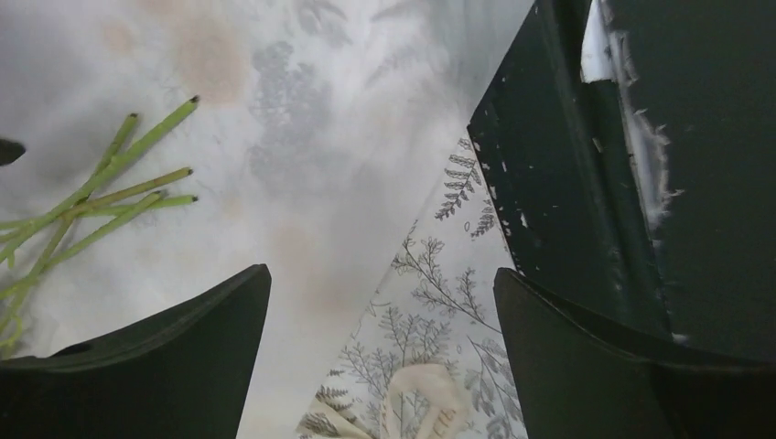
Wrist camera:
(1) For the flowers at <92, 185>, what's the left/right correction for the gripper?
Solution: 17.7 centimeters left.
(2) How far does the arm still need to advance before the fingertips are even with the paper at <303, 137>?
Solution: Approx. 8.0 centimeters.
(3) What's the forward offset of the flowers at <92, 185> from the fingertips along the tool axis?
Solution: Approx. 8.7 centimeters.
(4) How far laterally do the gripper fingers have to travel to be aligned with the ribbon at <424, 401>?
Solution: 2.4 centimeters right.
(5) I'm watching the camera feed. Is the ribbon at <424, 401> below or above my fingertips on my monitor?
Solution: Below.
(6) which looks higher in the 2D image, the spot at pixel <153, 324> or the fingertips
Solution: The fingertips.
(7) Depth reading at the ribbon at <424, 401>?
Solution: Approx. 25.6 centimeters.
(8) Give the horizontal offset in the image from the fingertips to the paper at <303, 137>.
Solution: 4.2 centimeters left.
